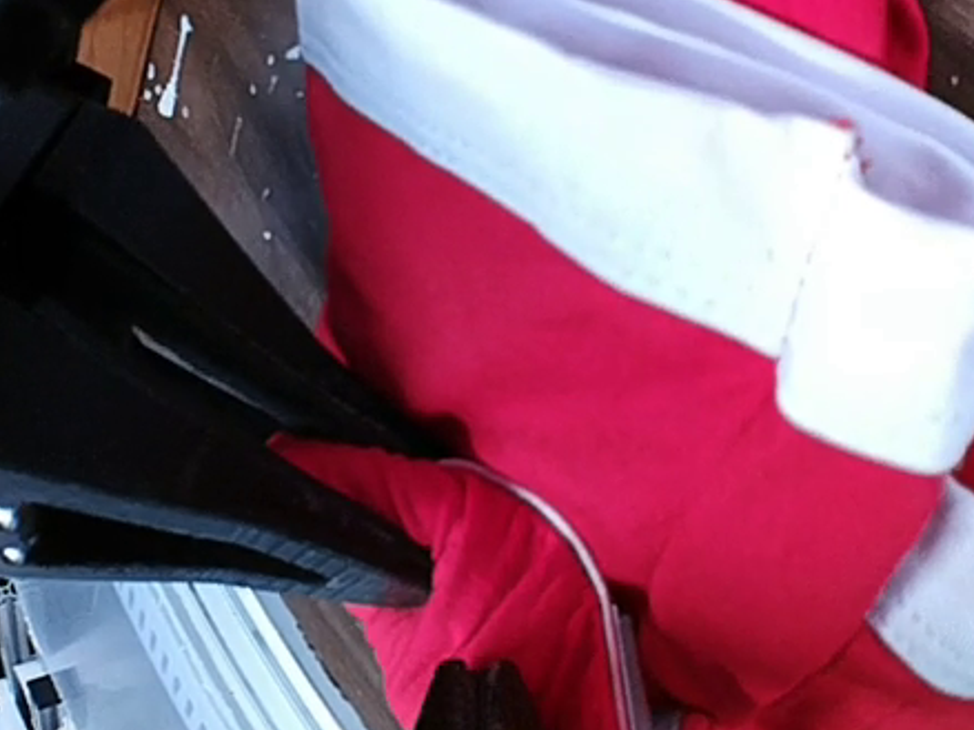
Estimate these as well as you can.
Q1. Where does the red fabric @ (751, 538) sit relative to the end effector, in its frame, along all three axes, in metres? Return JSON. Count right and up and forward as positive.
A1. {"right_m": 0.026, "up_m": 0.037, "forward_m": -0.010}

